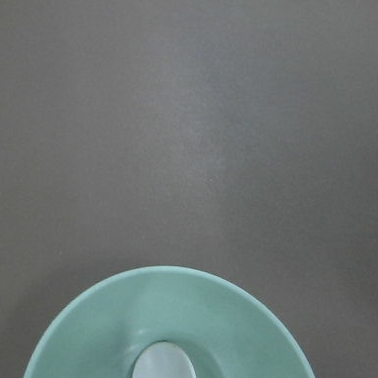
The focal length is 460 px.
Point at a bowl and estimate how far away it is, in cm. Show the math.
Location: (76, 358)
Edge pixels: (34, 351), (302, 351)
Size in pixels = 302 - 34 = 268 px
Physical size ≈ 12.3 cm
Distance = focal length × physical size / size in pixels = 460 × 12.3 / 268 = 21.1 cm
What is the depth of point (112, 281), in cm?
22.0
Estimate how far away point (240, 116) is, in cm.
33.7
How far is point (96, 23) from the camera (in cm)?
37.2
